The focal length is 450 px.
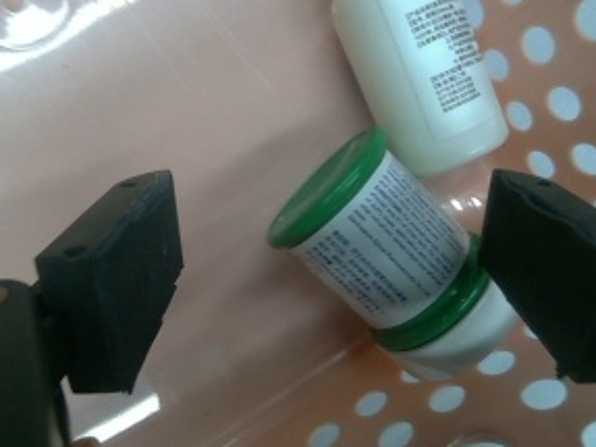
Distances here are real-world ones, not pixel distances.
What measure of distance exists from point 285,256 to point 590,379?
0.08 metres

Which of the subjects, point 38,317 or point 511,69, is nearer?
point 38,317

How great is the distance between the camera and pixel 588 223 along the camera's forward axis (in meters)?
0.07

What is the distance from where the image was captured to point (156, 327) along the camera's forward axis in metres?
0.09

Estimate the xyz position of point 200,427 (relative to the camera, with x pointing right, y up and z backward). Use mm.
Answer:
(-29, -60, -131)

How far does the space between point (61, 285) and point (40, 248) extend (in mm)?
61

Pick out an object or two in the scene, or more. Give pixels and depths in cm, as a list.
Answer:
- basket floor [73,104]: 11.8 cm
- green-lidded jar [381,250]: 9.8 cm
- white bottle [422,73]: 10.5 cm

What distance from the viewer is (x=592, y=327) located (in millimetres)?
66

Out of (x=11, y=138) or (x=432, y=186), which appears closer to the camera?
(x=11, y=138)

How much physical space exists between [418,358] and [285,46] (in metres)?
0.09

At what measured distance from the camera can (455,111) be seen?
10.7 centimetres

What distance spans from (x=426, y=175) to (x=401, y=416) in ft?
0.20

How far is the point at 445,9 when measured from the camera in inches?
4.05

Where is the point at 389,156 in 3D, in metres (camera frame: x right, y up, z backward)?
(0.021, 0.015, -0.102)

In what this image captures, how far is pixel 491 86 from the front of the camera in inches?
4.28

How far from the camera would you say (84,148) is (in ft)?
0.39

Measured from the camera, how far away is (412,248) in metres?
0.10

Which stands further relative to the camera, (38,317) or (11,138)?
(11,138)
